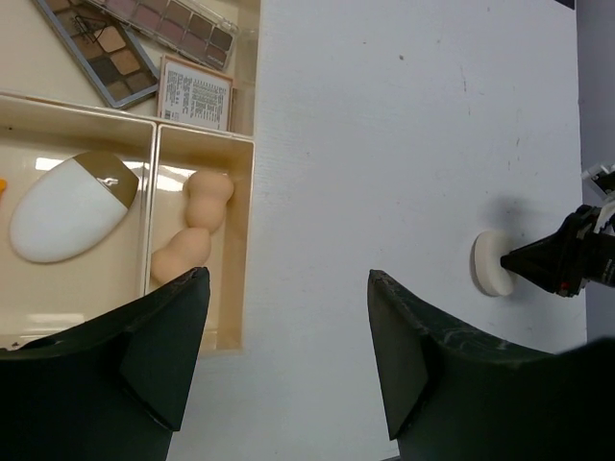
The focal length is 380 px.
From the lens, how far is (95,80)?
0.30 metres

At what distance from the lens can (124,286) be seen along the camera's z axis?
1.037 ft

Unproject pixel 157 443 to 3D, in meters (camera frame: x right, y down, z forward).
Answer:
(-0.038, 0.055, 0.098)

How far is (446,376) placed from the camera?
0.07 m

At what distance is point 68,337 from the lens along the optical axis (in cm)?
7.9

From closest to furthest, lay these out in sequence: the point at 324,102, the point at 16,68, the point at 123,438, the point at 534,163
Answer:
the point at 123,438
the point at 16,68
the point at 324,102
the point at 534,163

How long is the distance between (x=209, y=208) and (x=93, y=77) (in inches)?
5.46

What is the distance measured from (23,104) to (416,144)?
15.59 inches

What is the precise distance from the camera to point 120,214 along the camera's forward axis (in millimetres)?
300

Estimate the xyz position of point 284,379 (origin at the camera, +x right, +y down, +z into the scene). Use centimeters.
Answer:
(-1.6, 14.7, 37.9)

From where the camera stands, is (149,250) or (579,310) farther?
(579,310)

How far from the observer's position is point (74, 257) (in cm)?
30.1

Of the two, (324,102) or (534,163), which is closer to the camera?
(324,102)

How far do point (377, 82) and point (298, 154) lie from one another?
5.61 inches

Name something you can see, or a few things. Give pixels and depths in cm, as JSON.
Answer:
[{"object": "square compact", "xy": [195, 93], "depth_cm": 32.9}]

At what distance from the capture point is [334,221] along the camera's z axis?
412 mm

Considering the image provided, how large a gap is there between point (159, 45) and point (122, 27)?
31mm

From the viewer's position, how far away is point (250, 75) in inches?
12.56
